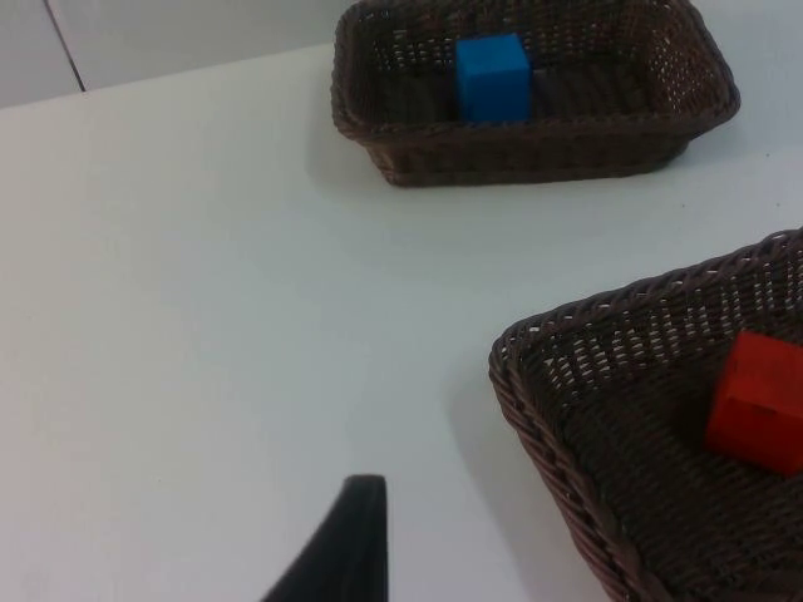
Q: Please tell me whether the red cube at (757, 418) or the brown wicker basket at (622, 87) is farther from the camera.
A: brown wicker basket
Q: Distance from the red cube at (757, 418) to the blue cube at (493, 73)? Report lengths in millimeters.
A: 322
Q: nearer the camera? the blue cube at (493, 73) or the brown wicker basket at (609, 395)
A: brown wicker basket
